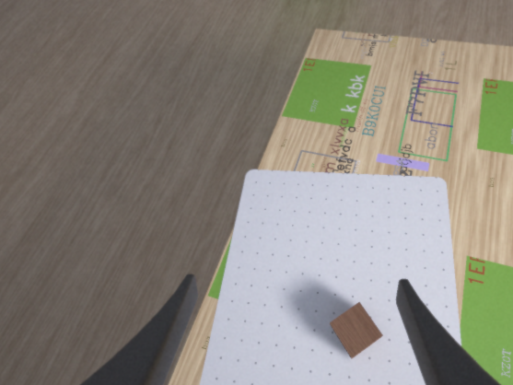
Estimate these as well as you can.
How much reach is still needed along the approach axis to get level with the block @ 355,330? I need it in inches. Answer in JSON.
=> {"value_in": 6.6}
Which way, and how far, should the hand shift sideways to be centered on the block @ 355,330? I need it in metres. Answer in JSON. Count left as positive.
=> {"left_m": -0.060}
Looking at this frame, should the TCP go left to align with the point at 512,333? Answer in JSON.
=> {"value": false}
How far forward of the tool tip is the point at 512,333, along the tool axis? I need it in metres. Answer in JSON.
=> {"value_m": 0.180}
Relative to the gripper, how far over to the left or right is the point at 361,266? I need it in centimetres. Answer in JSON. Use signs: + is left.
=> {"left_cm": -7.7}
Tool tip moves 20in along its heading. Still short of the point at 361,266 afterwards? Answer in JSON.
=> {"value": false}
